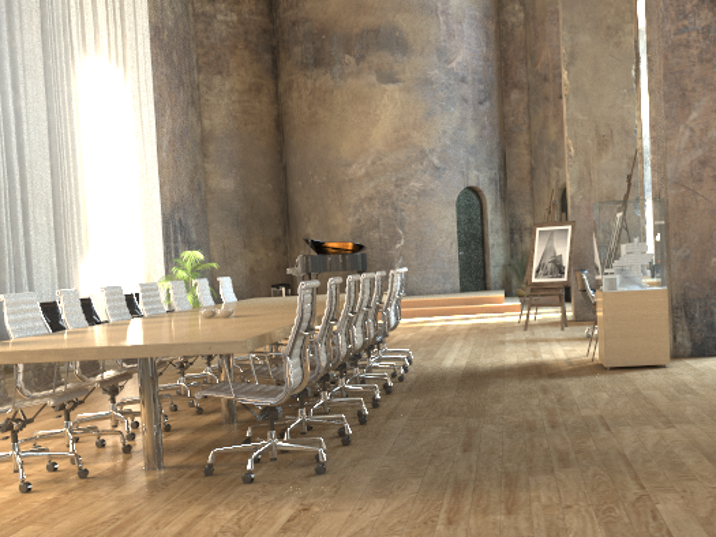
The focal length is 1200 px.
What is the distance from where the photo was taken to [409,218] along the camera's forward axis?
2542 cm

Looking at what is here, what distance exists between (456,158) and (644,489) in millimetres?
20633

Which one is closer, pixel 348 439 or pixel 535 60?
pixel 348 439

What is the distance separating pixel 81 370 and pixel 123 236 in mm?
12041

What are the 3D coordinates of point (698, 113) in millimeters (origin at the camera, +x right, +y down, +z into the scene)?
(3325, -1509, 11586)

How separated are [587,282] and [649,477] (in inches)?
356

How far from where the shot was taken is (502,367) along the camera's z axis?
11717 mm

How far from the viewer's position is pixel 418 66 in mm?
25447

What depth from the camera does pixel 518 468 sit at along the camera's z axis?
6.12 metres

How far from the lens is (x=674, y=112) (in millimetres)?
11609

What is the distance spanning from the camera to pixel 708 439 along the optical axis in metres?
6.64

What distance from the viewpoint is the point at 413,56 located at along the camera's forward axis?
25435mm

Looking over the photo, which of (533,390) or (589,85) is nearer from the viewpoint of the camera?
(533,390)

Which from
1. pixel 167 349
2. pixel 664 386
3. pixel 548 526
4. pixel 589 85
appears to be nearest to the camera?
pixel 548 526

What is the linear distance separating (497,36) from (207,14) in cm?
629

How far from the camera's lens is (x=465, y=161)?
84.7ft

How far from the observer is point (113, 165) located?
19.7 metres

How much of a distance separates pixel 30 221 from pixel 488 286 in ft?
40.6

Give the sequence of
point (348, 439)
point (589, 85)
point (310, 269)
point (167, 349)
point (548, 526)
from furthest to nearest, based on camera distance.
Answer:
point (310, 269), point (589, 85), point (348, 439), point (167, 349), point (548, 526)

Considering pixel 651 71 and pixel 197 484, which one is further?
pixel 651 71

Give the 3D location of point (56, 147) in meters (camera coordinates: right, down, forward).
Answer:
(-4.15, -1.65, 17.13)

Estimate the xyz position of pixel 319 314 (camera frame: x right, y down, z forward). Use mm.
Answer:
(-260, 321, 8357)

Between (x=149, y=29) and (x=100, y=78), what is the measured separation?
3.81 metres
